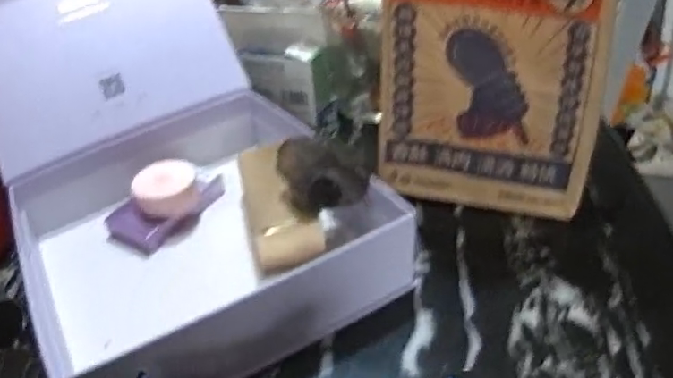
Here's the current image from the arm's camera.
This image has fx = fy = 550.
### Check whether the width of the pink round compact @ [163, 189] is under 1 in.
no

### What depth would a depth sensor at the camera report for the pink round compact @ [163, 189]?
Depth: 15.5 in.

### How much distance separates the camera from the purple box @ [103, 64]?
The depth is 16.8 in.

